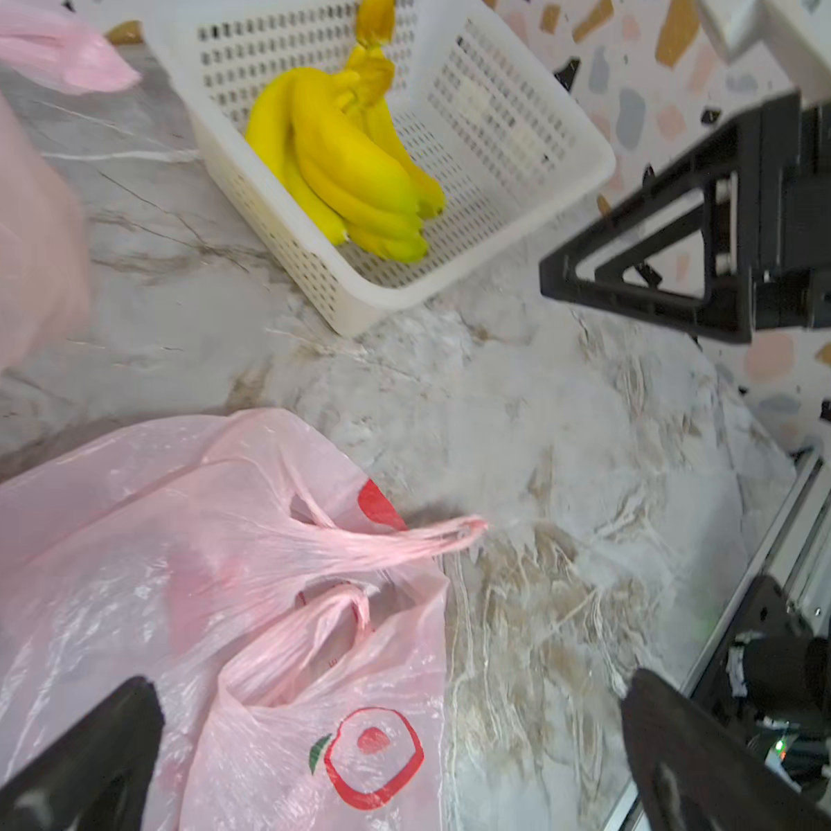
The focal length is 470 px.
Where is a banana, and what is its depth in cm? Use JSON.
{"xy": [345, 157], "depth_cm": 33.6}
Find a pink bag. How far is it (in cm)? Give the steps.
Location: (323, 754)
Endpoints: (214, 699), (443, 699)
Size in pixels = 443 - 214 = 229 px
True size ≈ 13.2 cm
Depth = focal length × true size / size in pixels = 470 × 13.2 / 229 = 27.1 cm
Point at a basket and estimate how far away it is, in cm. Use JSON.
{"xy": [493, 128], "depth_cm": 50.4}
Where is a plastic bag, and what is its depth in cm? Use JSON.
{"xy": [119, 566], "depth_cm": 26.8}
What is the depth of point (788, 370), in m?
0.557
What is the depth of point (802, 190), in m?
0.152
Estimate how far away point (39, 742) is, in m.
0.234
